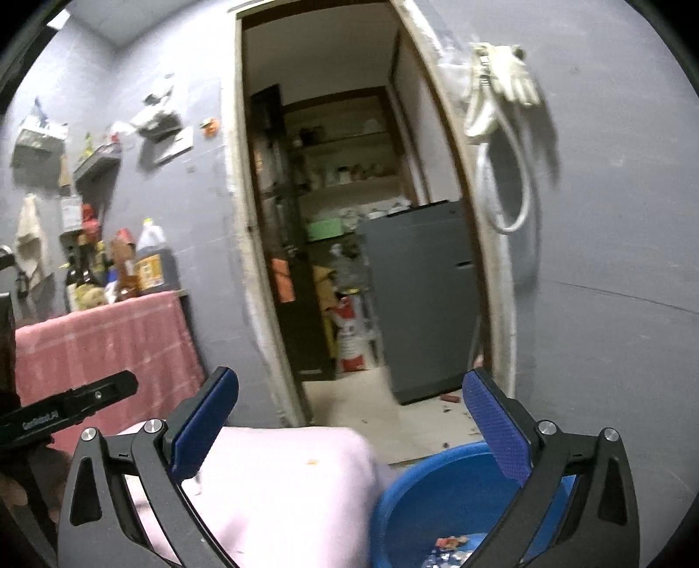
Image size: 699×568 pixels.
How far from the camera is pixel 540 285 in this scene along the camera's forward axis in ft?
2.130

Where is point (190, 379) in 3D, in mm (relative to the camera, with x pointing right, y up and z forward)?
(-446, -253, 644)

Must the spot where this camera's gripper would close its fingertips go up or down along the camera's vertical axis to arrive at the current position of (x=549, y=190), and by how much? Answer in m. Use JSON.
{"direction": "up", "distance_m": 0.295}

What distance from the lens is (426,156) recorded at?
1.533 meters

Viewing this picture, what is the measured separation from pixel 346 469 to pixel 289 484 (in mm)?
67

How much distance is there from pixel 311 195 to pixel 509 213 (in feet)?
5.121

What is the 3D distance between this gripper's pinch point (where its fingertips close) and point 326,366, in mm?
1569

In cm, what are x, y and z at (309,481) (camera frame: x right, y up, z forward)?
(-4.0, -20.3, 23.3)

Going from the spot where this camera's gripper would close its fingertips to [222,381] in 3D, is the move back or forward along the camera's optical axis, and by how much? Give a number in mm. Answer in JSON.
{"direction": "back", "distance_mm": 35}

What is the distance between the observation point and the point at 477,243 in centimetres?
76.6

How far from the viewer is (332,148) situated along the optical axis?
189.7cm

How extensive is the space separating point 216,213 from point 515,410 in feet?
2.714

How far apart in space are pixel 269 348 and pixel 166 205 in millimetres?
584

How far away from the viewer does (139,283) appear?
65.3 cm

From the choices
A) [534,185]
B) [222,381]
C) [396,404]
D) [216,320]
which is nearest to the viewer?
[222,381]

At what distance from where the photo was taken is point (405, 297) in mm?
1086

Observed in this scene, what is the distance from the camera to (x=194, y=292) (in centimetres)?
73.9

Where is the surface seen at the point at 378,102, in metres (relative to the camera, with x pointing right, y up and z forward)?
(0.258, 1.545, 1.794)

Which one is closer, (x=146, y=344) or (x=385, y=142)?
(x=146, y=344)

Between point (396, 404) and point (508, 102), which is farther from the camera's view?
point (396, 404)

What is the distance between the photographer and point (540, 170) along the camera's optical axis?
20.42 inches

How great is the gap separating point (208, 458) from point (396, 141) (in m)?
2.097

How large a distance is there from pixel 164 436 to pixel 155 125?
0.997m

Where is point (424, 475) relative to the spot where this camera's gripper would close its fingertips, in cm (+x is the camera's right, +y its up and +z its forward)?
(11.2, -23.1, 18.2)

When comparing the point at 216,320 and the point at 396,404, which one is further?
the point at 396,404

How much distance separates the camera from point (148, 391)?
1.556 ft

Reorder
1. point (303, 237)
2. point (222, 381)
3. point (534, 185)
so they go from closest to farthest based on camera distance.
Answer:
point (222, 381)
point (534, 185)
point (303, 237)
